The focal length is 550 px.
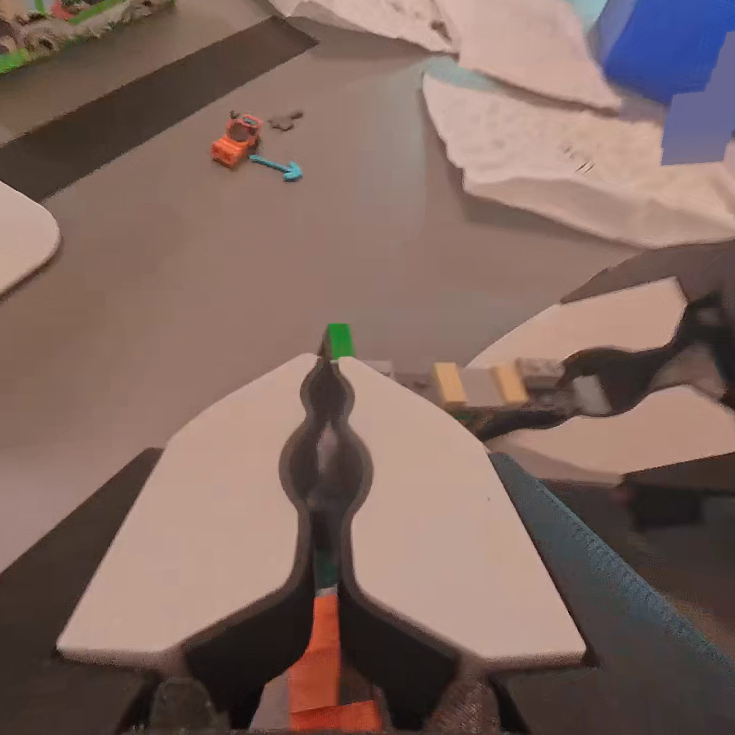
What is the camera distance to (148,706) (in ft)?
0.18

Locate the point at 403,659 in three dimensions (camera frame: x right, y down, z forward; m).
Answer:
(0.004, 0.037, 0.067)

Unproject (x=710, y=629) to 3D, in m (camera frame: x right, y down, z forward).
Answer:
(0.158, 0.123, 0.260)

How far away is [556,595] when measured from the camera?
0.07 metres

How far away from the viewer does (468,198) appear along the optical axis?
40.8cm

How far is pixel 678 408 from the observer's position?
0.20 m

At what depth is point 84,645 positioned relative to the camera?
0.06 meters

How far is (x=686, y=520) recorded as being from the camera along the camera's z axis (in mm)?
219

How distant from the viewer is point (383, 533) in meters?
0.08

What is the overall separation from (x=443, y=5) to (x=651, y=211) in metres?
0.34

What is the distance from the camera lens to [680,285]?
0.22m

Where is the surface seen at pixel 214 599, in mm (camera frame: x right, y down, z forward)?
(-20, 29, 66)

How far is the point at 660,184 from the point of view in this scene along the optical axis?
0.49m
